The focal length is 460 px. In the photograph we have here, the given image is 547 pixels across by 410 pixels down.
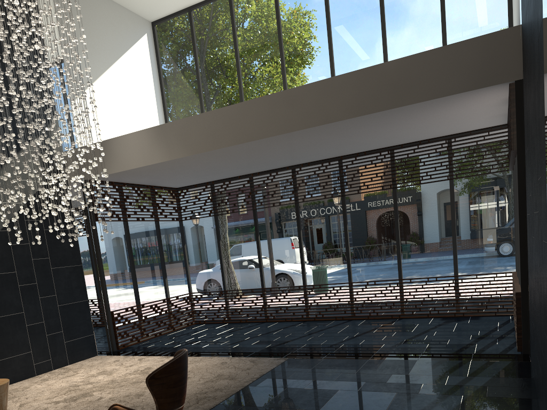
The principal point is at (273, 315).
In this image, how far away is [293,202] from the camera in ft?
27.2

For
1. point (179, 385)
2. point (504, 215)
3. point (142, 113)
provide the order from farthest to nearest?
point (142, 113)
point (504, 215)
point (179, 385)

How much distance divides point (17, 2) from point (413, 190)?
18.6 ft

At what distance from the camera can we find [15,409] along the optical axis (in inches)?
196

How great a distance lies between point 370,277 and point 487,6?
420 centimetres

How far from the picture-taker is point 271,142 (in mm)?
6105

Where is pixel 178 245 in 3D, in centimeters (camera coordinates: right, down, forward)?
(-194, -144, 941)

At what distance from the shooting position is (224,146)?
20.1 feet

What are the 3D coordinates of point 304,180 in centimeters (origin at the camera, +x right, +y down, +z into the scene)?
(54, -238, 813)

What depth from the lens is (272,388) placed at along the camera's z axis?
476 centimetres

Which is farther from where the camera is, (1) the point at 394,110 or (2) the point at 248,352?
(2) the point at 248,352

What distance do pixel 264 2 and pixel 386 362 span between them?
6.60 metres

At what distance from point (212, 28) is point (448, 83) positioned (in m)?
5.37

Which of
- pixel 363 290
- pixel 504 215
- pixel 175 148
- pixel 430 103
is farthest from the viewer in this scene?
pixel 363 290

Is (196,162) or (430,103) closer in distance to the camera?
(430,103)

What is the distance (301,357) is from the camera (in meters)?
5.89

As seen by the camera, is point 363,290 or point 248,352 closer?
point 248,352

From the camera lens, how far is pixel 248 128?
5919 mm

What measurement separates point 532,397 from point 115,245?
21.7ft

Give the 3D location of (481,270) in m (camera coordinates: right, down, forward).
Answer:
(3.22, -0.70, 7.15)

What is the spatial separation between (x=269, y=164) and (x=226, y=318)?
3.23 metres

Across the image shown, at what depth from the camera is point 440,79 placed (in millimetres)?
4857

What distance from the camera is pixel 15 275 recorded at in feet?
20.5
